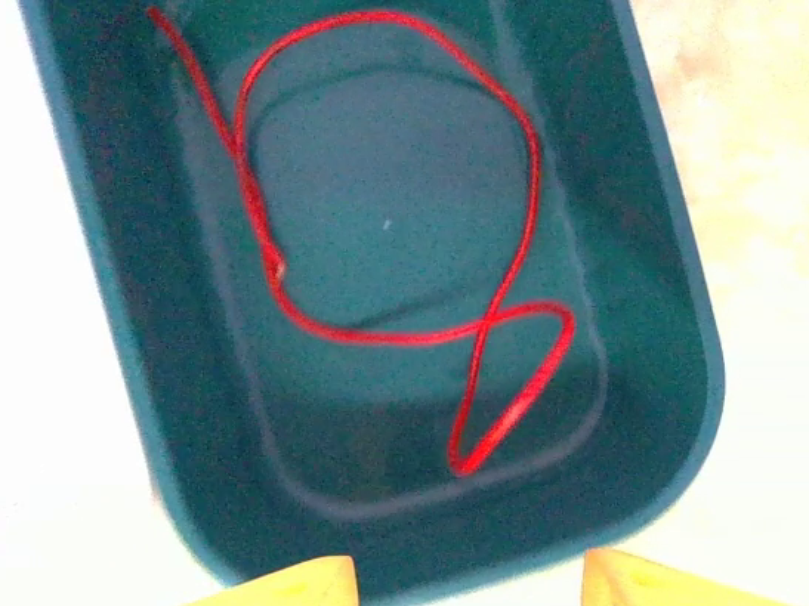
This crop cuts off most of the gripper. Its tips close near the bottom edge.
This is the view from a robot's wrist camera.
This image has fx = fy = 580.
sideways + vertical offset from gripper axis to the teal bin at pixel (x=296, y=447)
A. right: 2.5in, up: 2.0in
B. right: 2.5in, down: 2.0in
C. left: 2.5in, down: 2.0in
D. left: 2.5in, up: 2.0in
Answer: C.
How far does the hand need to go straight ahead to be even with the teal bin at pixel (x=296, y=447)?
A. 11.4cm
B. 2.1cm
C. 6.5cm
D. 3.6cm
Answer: A.
